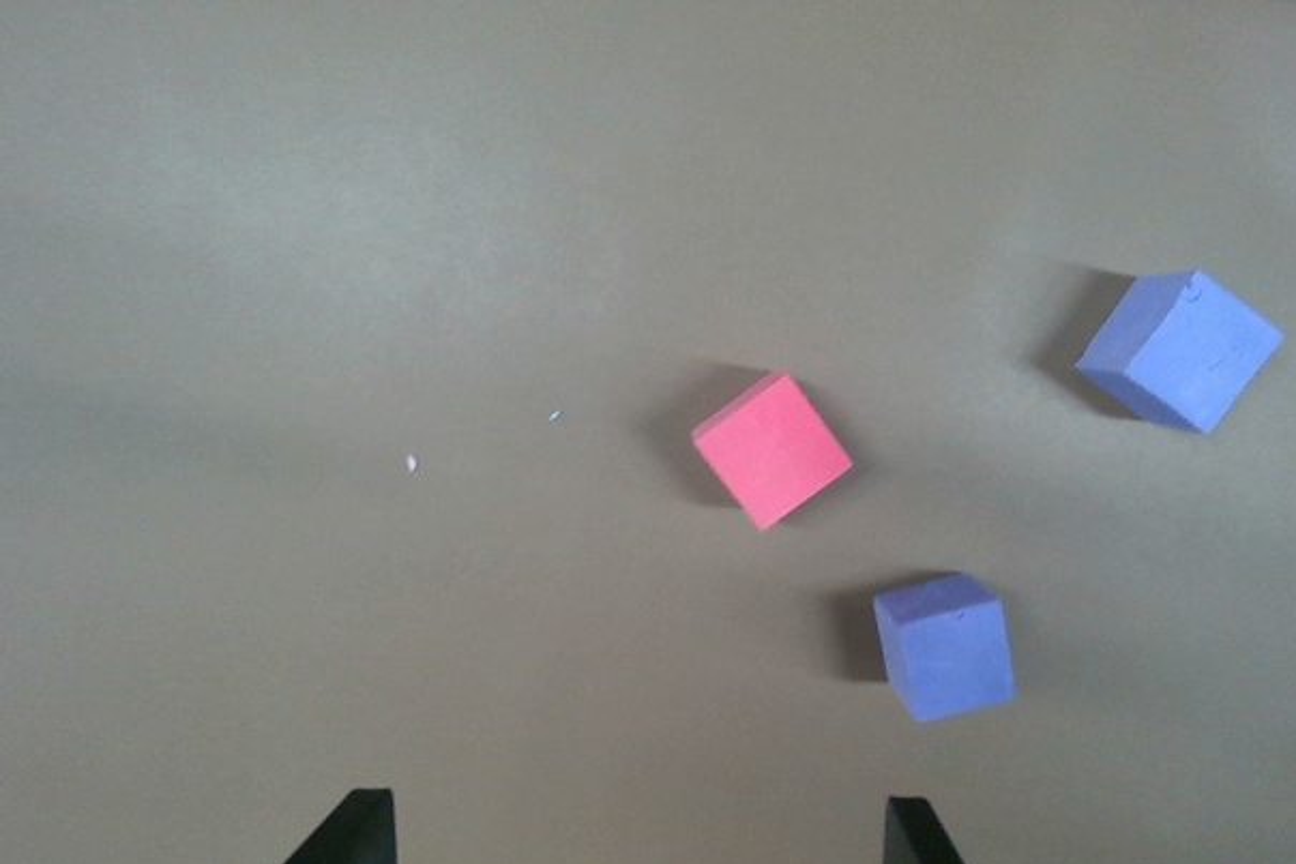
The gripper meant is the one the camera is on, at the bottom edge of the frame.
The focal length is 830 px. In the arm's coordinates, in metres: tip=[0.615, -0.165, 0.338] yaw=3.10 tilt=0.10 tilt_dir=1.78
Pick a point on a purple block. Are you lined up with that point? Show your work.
Purple block: pixel (1181, 348)
Where the gripper would land: (661, 522)
Gap right in the picture ≈ 0.271 m
Gap up in the picture ≈ 0.097 m
Picture right, in the arm's axes = (cos(yaw), sin(yaw)) = (cos(3.10), sin(3.10)) = (-0.999, 0.042)
Picture up, in the arm's axes = (-sin(yaw), cos(yaw)) = (-0.042, -0.999)
Move = gap right × picture right + gap up × picture up = 0.271 × (-0.999, 0.042) + 0.097 × (-0.042, -0.999) = (-0.275, -0.086) m
New position = tip + move = (0.615, -0.165) + (-0.275, -0.086) = (0.340, -0.251) m
Length of the move = √((-0.275)² + (-0.086)²) = 0.288 m
Lined up (within 0.02 m)? 0.288 ≥ 0.02, so no
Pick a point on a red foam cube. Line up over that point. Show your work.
Red foam cube: pixel (769, 449)
Where the gripper would land: (661, 522)
Gap right in the picture ≈ 0.058 m
Gap up in the picture ≈ 0.048 m
Picture right, in the arm's axes = (cos(yaw), sin(yaw)) = (cos(3.10), sin(3.10)) = (-0.999, 0.042)
Picture up, in the arm's axes = (-sin(yaw), cos(yaw)) = (-0.042, -0.999)
Move = gap right × picture right + gap up × picture up = 0.058 × (-0.999, 0.042) + 0.048 × (-0.042, -0.999) = (-0.060, -0.046) m
New position = tip + move = (0.615, -0.165) + (-0.060, -0.046) = (0.555, -0.211) m
Length of the move = √((-0.060)² + (-0.046)²) = 0.076 m
Lined up already (within 0.02 m)? 0.076 ≥ 0.02, so no
